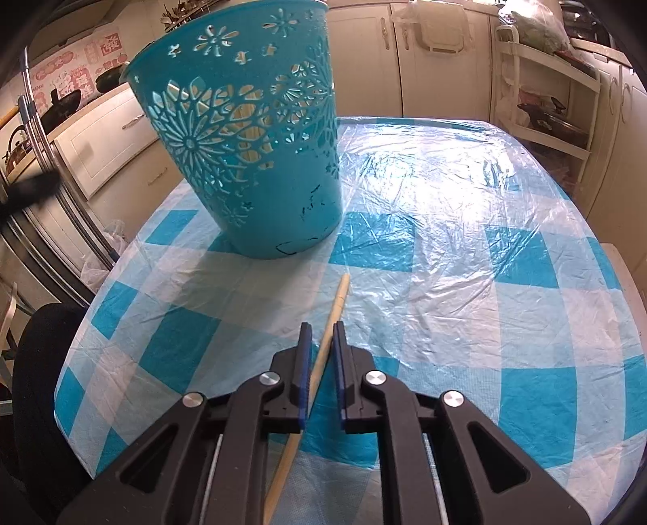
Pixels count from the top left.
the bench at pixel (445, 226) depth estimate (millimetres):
166
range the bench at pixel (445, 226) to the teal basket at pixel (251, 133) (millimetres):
144
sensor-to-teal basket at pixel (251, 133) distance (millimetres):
103
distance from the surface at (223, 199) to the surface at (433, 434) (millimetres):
154
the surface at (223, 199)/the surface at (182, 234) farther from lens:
surface at (182, 234)
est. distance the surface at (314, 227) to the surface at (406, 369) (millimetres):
107
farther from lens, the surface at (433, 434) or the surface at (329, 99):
surface at (329, 99)
